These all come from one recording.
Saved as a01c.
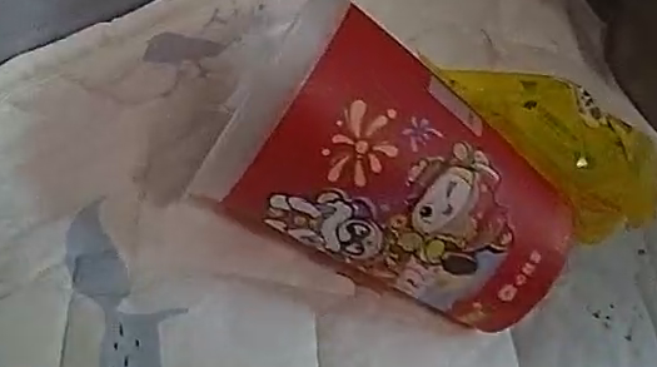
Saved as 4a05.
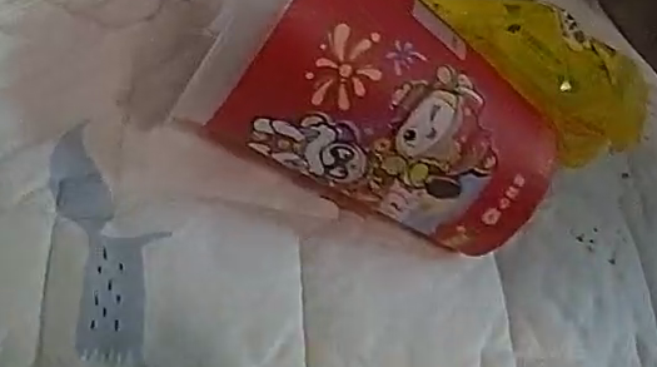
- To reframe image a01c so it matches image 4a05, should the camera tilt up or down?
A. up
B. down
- B
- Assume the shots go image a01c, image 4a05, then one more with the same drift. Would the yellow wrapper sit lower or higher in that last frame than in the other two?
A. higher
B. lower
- A
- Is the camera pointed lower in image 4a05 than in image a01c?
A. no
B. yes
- B
